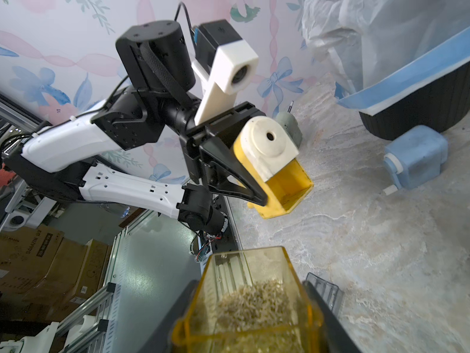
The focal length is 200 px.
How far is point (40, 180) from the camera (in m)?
0.353
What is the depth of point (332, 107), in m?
0.563
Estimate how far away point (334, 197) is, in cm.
41.9
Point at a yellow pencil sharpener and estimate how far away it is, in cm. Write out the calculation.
Position in the image: (265, 151)
Endpoints: (247, 121), (288, 212)
Size in pixels = sqrt((288 - 247)**2 + (212 - 121)**2) = 100 px
True size ~ 8.8 cm
Depth = focal length * true size / size in pixels = 200 * 8.8 / 100 = 17.6 cm
